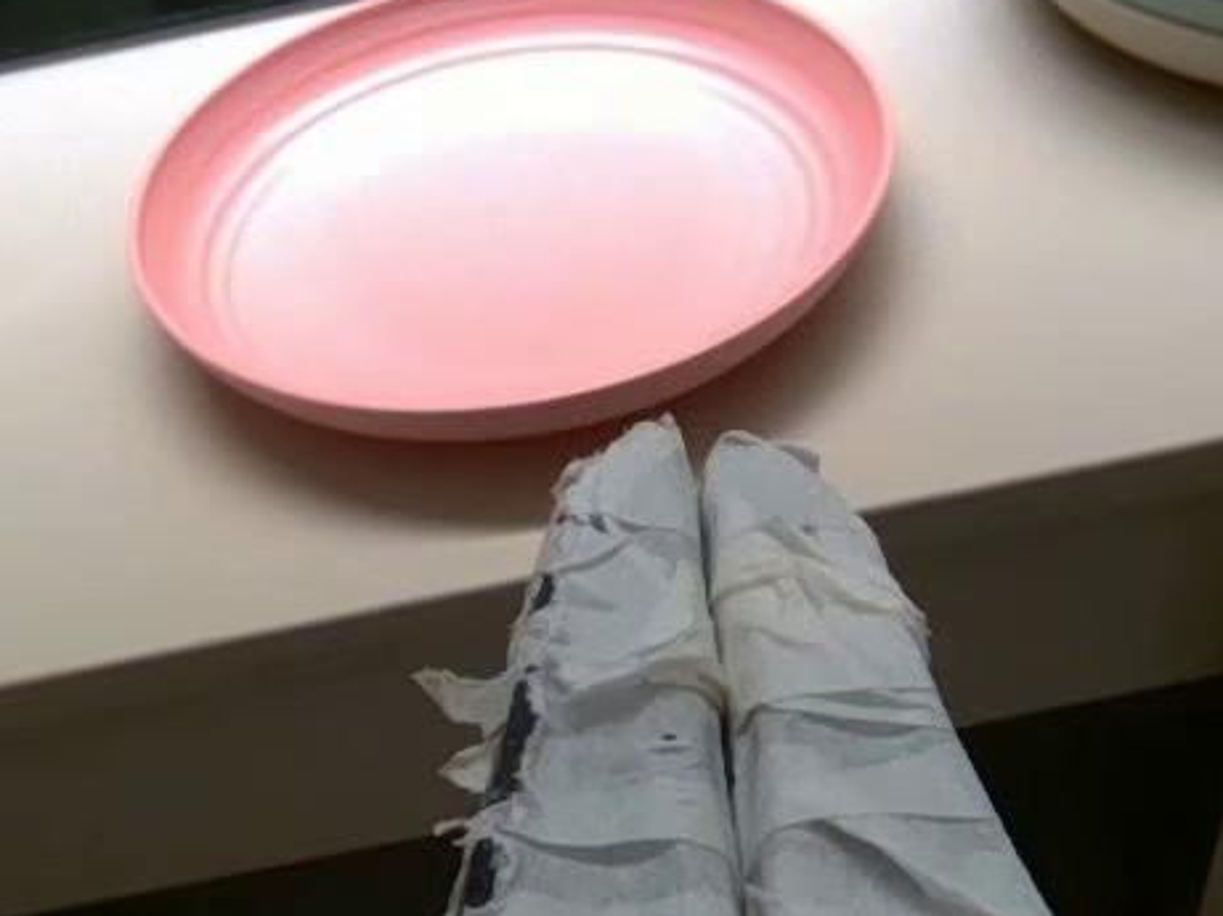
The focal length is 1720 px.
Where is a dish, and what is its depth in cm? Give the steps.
Pixel: (515, 187)
Opposite edges: (131, 241), (891, 164)
Size in pixels = √((891 - 131)² + (241 - 164)²) = 764 px
True size ≈ 19.3 cm
Depth = focal length × true size / size in pixels = 1720 × 19.3 / 764 = 43.5 cm
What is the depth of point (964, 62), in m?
0.480
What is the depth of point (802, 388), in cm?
39.4
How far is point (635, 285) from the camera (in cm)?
42.7
